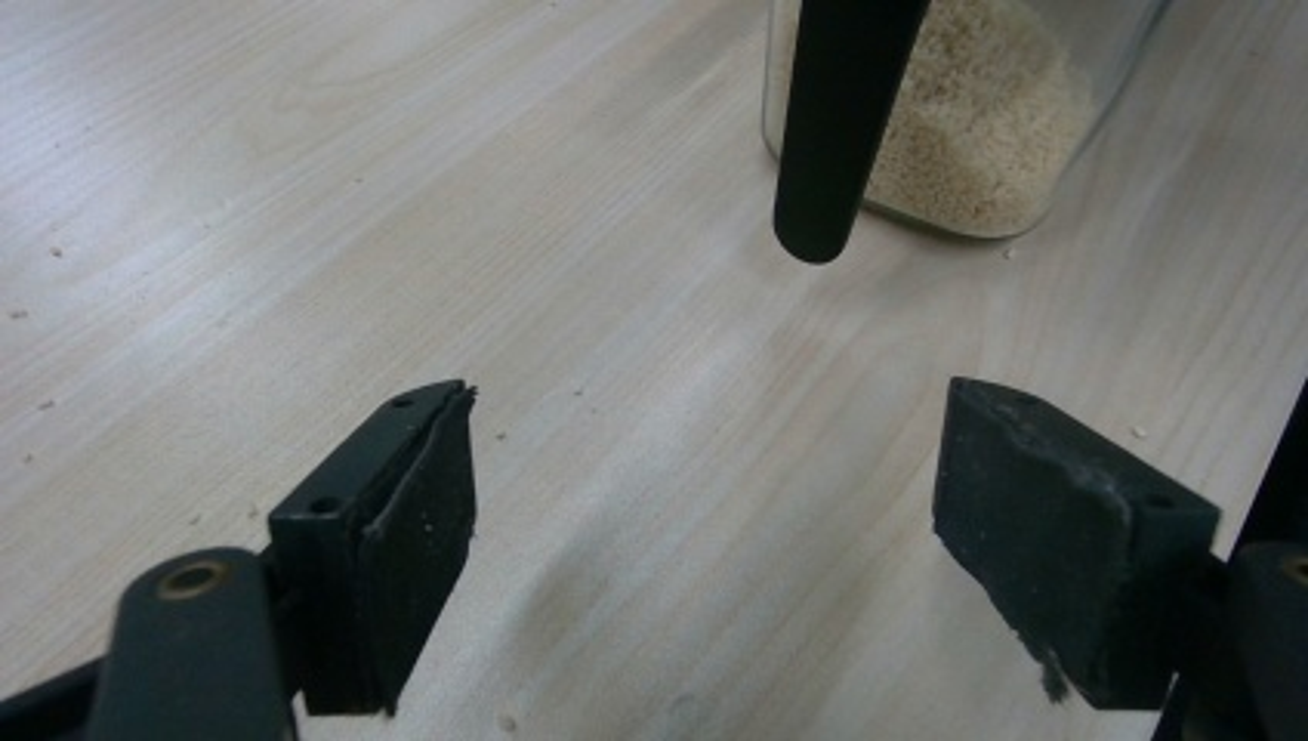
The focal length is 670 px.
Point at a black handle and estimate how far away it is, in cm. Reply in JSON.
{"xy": [856, 38], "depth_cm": 10.1}
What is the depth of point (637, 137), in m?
0.19
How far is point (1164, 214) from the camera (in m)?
0.16
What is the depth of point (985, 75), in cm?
13.2
